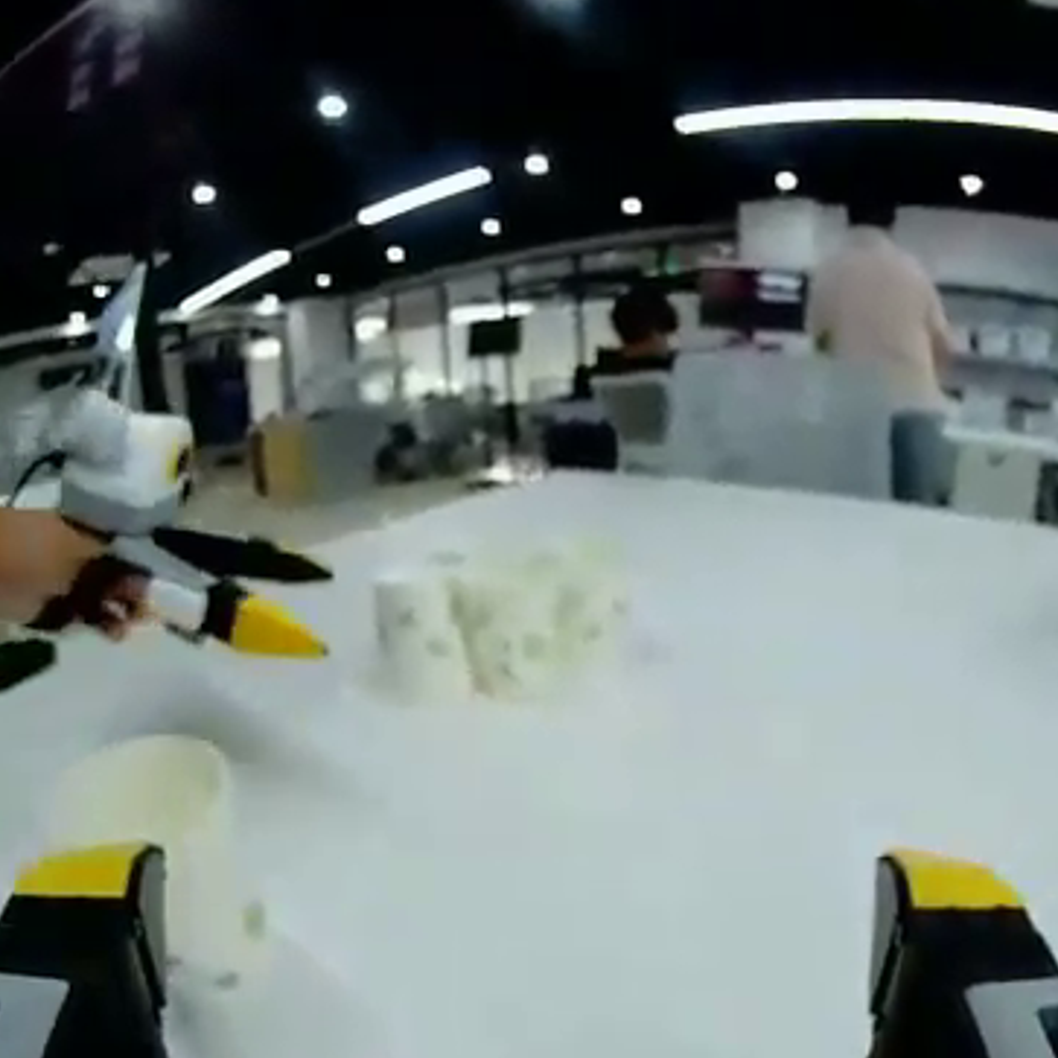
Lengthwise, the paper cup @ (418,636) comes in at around 9cm.
